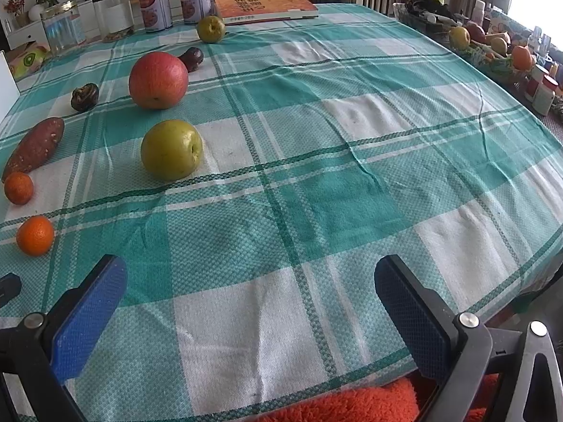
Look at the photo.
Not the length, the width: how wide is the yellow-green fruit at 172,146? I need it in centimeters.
4.9 centimeters
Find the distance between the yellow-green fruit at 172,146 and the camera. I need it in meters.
0.212 meters
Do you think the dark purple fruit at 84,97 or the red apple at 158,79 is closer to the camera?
the red apple
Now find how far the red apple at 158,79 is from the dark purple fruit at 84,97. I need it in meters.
0.130 meters
